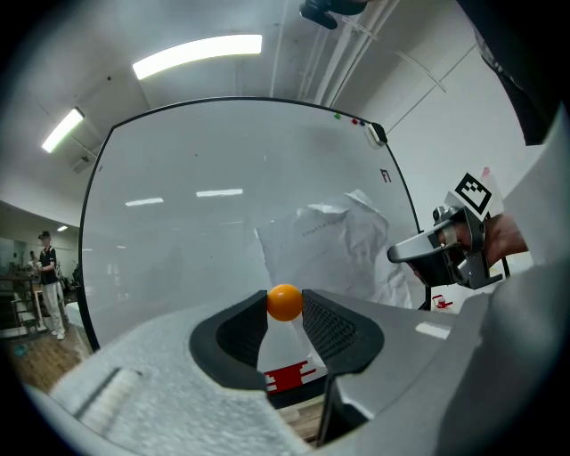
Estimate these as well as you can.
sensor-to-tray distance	not visible
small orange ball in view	yep
